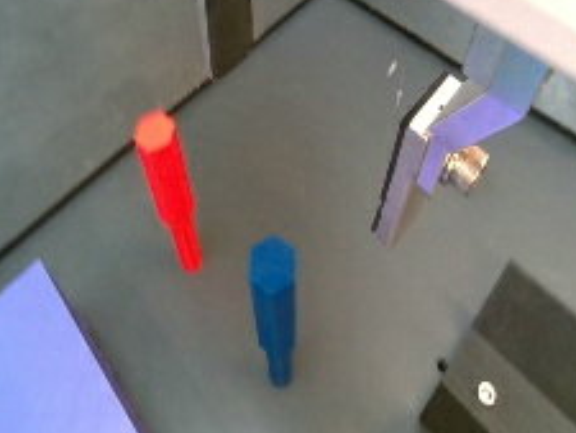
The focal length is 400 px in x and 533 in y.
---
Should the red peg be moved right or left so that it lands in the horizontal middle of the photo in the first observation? right
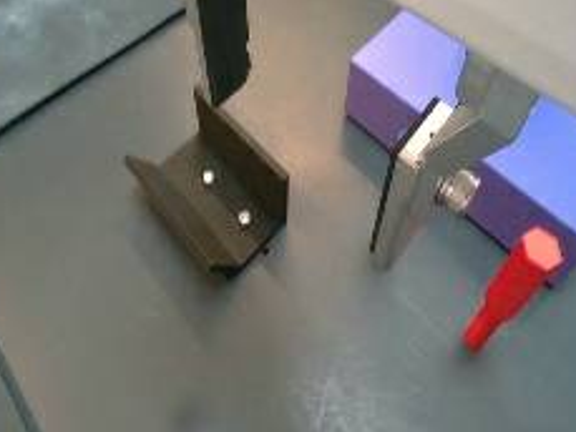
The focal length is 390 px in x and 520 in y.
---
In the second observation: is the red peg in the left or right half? right
